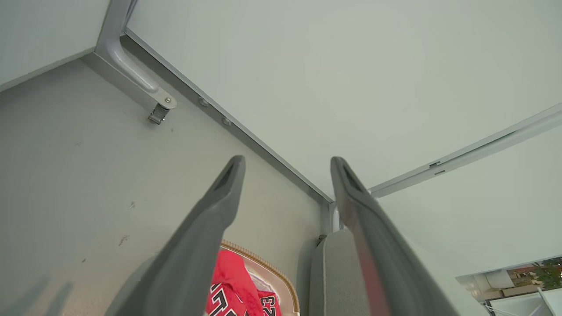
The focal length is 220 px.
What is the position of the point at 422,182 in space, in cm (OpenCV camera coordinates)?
(53.7, 5.6, 81.0)

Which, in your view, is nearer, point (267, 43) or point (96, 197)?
point (96, 197)

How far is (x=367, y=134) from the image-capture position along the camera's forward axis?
2.318 feet

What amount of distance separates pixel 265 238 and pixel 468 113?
72.6 centimetres

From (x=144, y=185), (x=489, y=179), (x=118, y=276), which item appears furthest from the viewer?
(x=489, y=179)

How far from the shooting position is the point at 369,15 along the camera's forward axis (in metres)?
0.489

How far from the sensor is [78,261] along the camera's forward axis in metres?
0.363

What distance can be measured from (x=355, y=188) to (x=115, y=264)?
504mm

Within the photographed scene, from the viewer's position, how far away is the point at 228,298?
0.363 metres

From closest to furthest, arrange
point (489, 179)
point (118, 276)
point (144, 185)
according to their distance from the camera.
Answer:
point (118, 276) → point (144, 185) → point (489, 179)

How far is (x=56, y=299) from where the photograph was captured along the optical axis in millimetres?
322

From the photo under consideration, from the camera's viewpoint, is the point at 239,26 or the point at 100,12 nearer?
the point at 100,12

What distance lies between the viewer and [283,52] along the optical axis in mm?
574

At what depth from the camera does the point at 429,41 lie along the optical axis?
503mm

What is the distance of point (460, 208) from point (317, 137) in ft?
2.299

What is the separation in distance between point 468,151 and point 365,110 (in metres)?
0.400

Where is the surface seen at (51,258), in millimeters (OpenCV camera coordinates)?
(-396, 155, 339)

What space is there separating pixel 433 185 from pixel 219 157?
0.808 meters

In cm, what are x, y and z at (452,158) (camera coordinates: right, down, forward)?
(59.2, -3.3, 72.9)

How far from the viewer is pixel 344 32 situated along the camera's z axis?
0.522 meters

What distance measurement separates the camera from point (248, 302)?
0.392m

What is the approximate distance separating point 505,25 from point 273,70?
1.835ft
